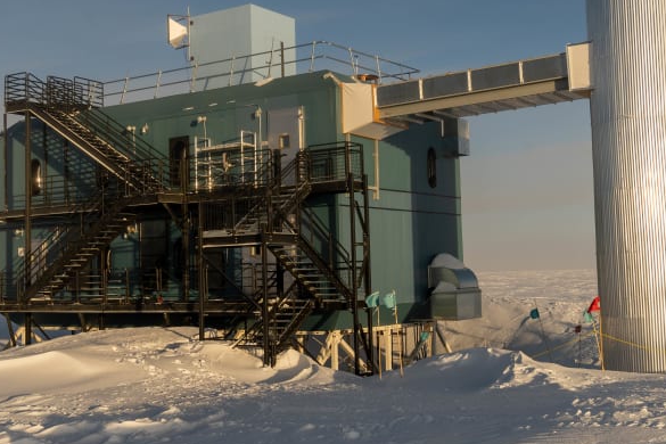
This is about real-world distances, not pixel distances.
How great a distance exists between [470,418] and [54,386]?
941 cm

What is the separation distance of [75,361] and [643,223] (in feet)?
45.5

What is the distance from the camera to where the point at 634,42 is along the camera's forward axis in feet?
73.9

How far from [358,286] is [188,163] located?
7165 mm

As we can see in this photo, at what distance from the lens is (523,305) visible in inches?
1680

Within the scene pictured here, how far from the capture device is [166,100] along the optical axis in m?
30.6

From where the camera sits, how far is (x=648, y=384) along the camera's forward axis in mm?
17761

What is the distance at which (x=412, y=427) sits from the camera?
14556 mm

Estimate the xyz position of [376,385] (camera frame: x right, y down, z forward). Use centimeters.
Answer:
(96, 369, 2094)

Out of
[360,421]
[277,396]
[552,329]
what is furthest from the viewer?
[552,329]

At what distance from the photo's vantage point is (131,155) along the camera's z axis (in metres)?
30.7

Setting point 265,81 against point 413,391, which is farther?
point 265,81

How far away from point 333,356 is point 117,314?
904 centimetres

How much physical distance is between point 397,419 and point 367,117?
13.4 meters

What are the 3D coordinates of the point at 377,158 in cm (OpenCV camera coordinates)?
(135, -195, 2832)

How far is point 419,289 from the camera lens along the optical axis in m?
30.1

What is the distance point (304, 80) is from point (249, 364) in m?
9.08

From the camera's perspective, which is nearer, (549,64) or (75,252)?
(549,64)

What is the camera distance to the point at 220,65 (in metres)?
31.1

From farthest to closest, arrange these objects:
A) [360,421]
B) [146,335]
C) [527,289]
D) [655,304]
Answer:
[527,289], [146,335], [655,304], [360,421]

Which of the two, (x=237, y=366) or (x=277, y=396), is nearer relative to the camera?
(x=277, y=396)

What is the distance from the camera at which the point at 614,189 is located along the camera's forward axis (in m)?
22.7

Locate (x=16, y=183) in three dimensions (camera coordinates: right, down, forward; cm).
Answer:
(-1184, -142, 3357)
